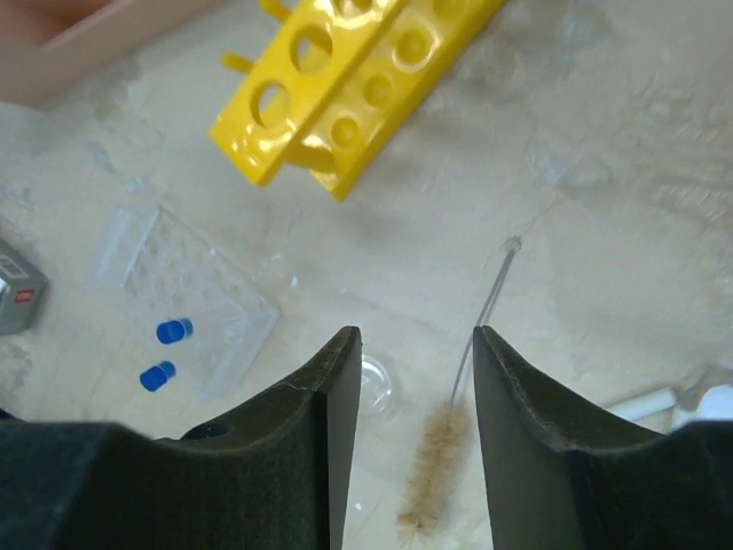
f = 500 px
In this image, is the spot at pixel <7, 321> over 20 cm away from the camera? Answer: yes
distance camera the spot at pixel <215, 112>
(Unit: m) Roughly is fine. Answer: about 0.36 m
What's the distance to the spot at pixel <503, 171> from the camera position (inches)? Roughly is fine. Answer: about 11 in
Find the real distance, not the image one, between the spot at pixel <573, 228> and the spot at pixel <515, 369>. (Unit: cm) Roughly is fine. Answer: about 20 cm
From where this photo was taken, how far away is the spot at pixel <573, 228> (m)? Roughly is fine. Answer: about 0.27 m
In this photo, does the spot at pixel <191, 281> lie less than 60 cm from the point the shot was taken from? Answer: yes
